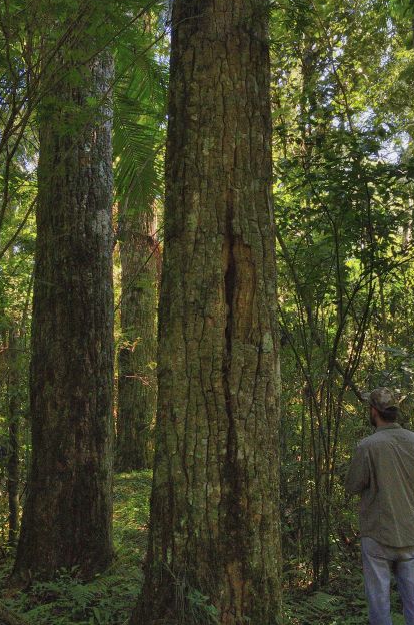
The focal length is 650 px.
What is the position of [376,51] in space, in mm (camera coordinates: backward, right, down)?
(-7789, 2051, -3152)

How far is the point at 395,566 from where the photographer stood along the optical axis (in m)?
4.87

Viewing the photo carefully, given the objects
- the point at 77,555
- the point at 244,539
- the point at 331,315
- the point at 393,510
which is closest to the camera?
the point at 244,539

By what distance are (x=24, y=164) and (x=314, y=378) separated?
6.33 m

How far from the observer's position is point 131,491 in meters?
10.0

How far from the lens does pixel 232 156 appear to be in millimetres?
3911

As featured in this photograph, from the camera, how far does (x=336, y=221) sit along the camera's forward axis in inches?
246

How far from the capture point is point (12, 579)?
554 centimetres

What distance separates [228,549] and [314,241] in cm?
456

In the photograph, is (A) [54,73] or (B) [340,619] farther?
(B) [340,619]

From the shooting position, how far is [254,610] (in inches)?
145

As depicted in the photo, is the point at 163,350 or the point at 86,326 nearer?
the point at 163,350

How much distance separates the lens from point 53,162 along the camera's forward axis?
19.5ft

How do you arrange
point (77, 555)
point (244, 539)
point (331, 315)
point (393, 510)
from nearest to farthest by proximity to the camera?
point (244, 539), point (393, 510), point (77, 555), point (331, 315)

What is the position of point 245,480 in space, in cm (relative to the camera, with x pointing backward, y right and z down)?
(-372, 22, 96)

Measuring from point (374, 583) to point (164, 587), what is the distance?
1830 millimetres

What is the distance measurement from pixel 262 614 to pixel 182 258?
2.09 m

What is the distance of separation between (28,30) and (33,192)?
178 inches

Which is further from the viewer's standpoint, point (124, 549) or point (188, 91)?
point (124, 549)

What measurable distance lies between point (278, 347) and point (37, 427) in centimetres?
278

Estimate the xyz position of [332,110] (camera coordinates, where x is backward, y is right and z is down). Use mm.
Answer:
(-6596, 1283, -2059)

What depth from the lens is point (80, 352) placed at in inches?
229

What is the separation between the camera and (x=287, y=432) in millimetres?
7743
